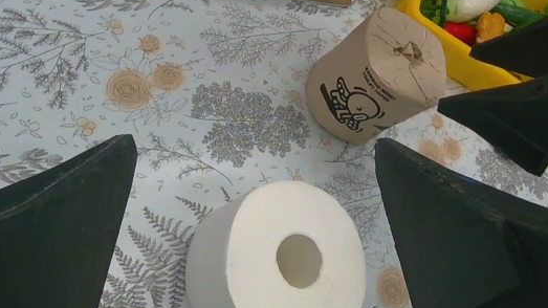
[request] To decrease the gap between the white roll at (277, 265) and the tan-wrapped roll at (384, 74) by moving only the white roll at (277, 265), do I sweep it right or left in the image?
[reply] Right.
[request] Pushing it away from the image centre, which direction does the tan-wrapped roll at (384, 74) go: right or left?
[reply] Right.
